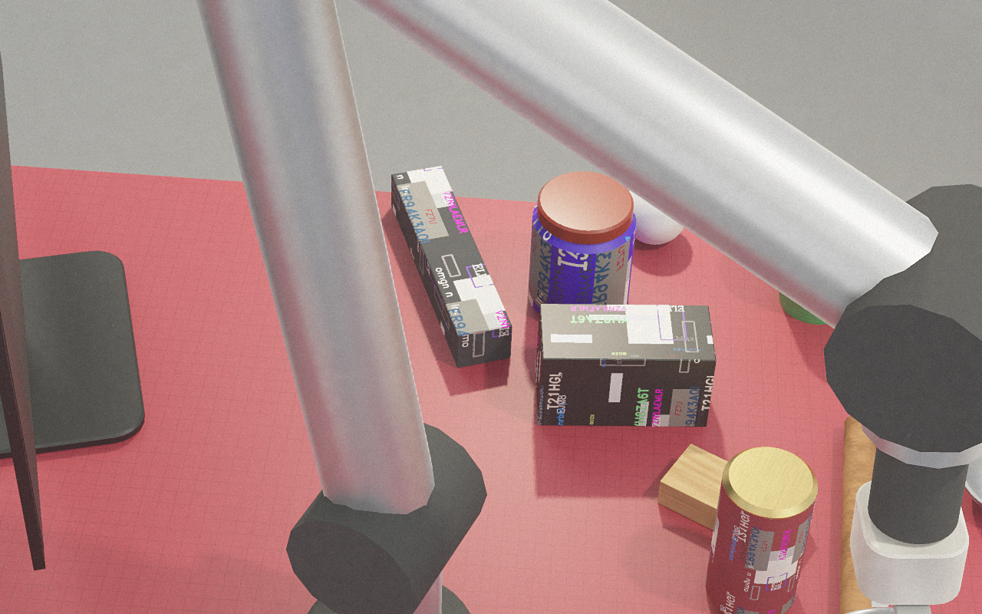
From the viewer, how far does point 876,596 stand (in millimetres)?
1107

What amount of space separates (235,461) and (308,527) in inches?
11.78

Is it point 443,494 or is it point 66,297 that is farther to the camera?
point 66,297

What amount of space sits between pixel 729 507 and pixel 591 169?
1.521m

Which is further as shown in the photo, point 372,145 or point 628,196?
point 372,145

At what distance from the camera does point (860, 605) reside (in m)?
1.447

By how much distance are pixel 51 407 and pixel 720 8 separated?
1.830 m

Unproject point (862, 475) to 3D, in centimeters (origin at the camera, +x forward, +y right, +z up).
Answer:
(153.8, 28.1, -12.7)

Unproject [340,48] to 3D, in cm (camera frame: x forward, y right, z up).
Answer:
(109.1, -8.1, 13.8)

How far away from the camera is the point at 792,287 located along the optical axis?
100.6cm

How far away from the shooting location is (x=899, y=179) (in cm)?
288.8

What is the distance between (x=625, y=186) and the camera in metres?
1.023

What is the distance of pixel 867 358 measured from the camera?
3.257ft

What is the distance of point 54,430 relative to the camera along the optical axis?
156.6cm

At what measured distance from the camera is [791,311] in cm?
169.7

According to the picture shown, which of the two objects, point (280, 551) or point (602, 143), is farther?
point (280, 551)

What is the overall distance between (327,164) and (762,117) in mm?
249
